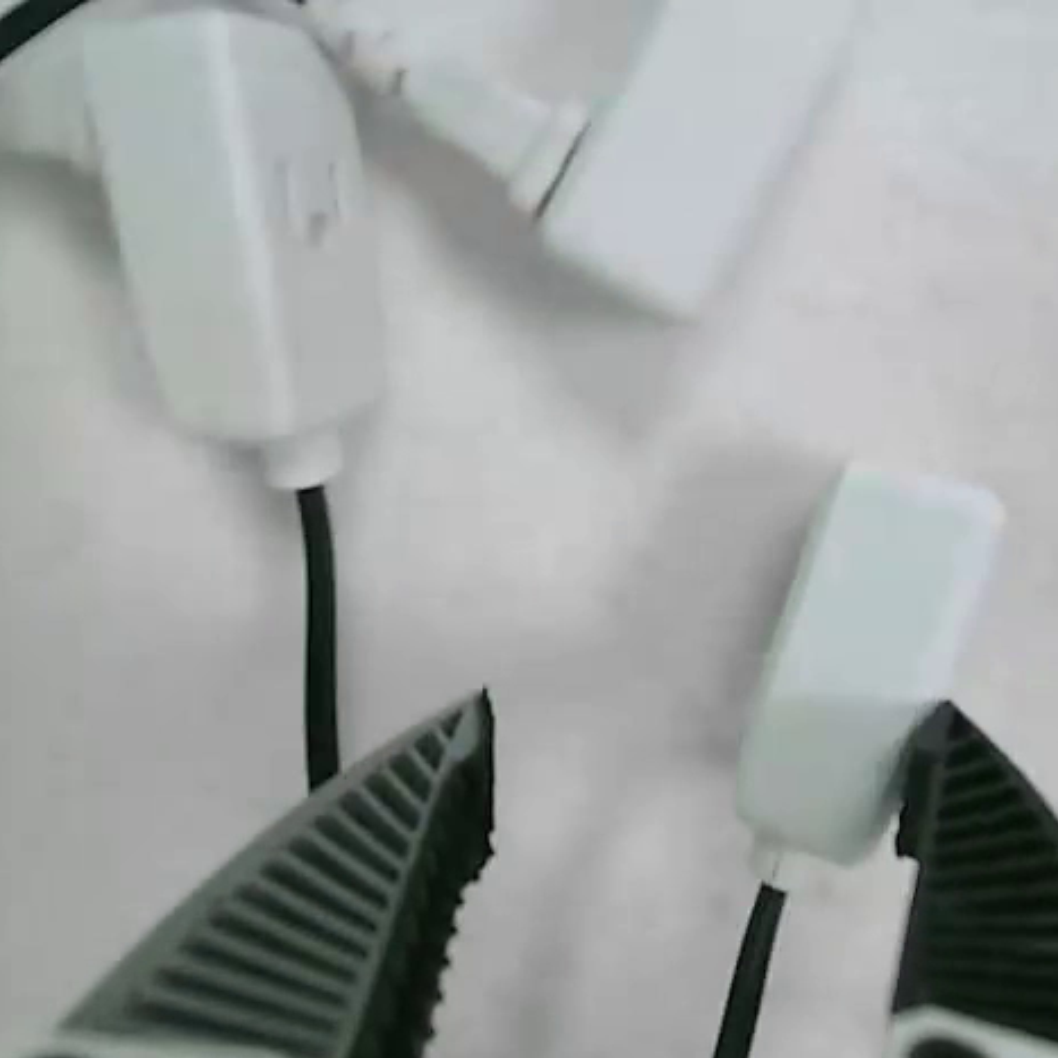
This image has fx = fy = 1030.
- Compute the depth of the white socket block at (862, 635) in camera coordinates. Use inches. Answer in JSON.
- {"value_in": 5.0}
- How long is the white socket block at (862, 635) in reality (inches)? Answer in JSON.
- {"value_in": 2.2}
